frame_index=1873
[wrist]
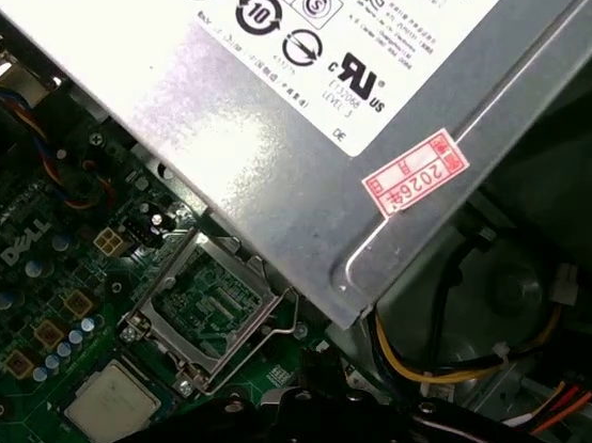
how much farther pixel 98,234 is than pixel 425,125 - 0.136 metres
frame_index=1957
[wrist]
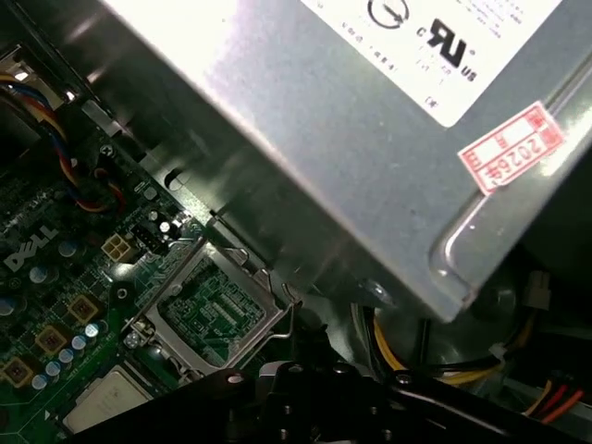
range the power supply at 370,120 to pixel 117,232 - 0.162 metres
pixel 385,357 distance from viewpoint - 0.162 metres
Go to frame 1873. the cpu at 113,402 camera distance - 0.185 metres
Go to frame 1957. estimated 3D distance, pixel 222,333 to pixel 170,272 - 0.039 metres
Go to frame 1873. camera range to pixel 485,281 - 0.213 metres
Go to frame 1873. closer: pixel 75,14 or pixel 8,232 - Pixel 75,14
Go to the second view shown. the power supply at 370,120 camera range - 0.047 metres
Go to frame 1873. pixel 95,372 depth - 0.187 metres
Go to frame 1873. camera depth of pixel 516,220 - 0.211 metres
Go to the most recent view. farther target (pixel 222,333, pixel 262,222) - Pixel 222,333
